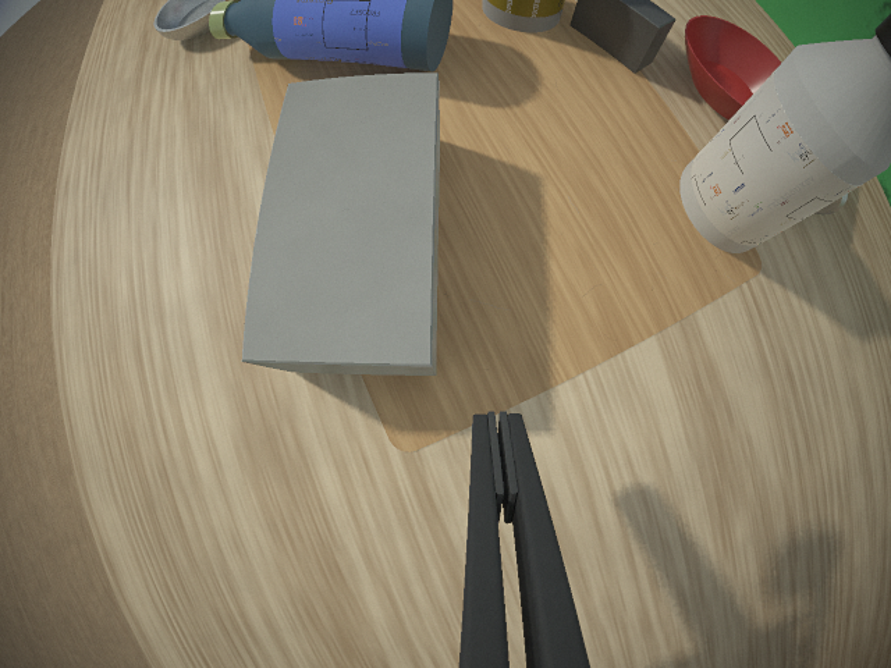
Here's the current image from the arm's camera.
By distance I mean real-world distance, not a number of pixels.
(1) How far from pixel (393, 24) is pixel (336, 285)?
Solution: Roughly 16 centimetres
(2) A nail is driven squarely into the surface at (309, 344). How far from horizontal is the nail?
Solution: Roughly 90 degrees
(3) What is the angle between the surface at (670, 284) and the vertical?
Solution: Roughly 90 degrees
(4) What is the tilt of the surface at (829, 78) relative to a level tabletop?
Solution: Roughly 58 degrees
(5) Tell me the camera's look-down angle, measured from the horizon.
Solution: Roughly 81 degrees
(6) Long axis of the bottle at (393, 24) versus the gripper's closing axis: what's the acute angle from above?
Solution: Roughly 15 degrees
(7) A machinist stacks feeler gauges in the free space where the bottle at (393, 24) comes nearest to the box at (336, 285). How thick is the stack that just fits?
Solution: Roughly 4 centimetres
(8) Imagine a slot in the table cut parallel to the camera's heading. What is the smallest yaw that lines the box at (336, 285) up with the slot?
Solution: Roughly 1 degree
